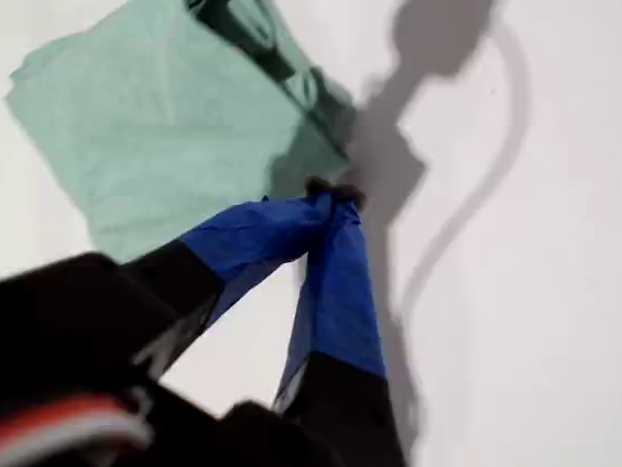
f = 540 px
the spot at (527, 447) depth estimate = 12 in
d(the spot at (556, 90), the spot at (432, 436)) = 8 in
estimated 3D distance, the spot at (369, 170) to the spot at (482, 169) = 2 in
depth at the spot at (432, 436) = 13 in
camera depth of the spot at (556, 90) = 10 in
